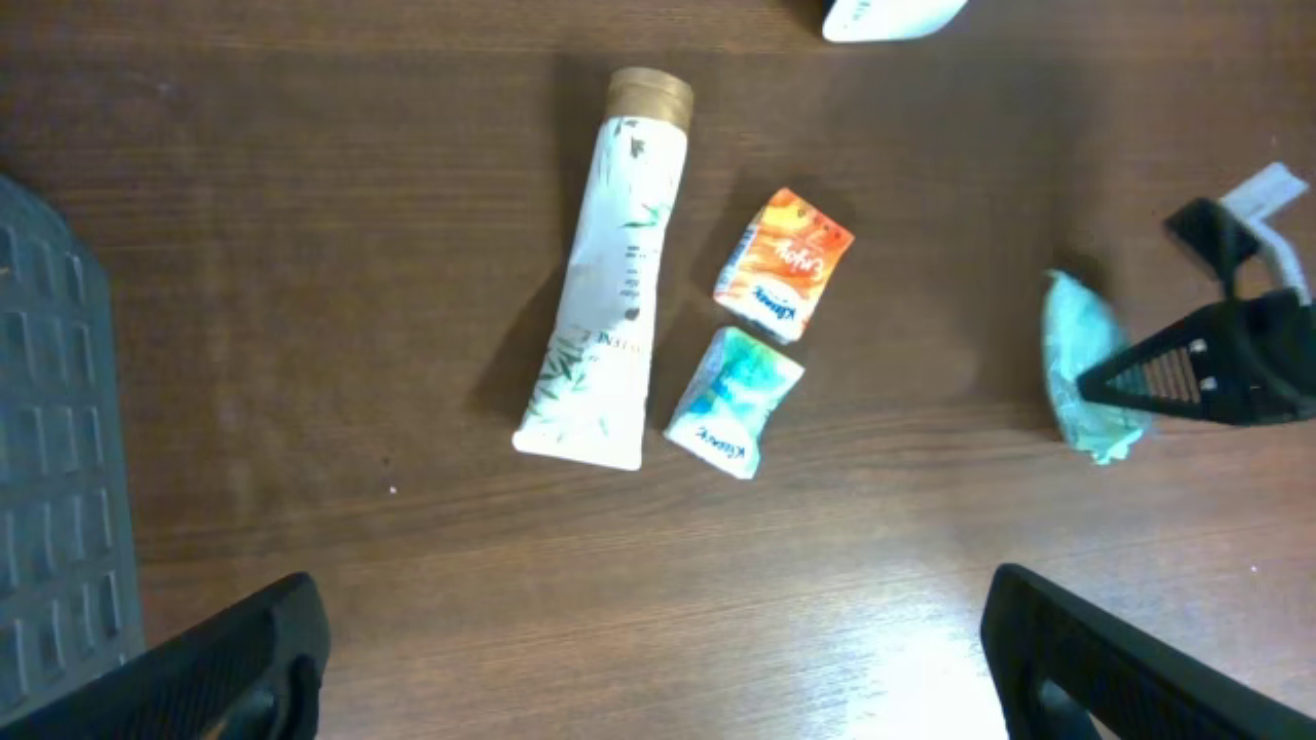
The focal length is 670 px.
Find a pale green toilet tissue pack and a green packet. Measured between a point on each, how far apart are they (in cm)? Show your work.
Pale green toilet tissue pack: at (1084, 338), depth ≈ 42.0 cm
Green packet: at (747, 377), depth ≈ 36.6 cm
Difference across the image ≈ 22.3 cm
Depth difference = 42.0 − 36.6 = 5.4 cm
Straight-line distance = √(difference across the image² + depth difference²) = √(22.3² + 5.4²) = 22.9 cm
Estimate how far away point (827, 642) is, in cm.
40.7
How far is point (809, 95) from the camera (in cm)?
42.2
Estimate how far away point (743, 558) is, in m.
0.398
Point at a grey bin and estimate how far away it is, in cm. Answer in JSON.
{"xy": [70, 607], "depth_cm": 26.3}
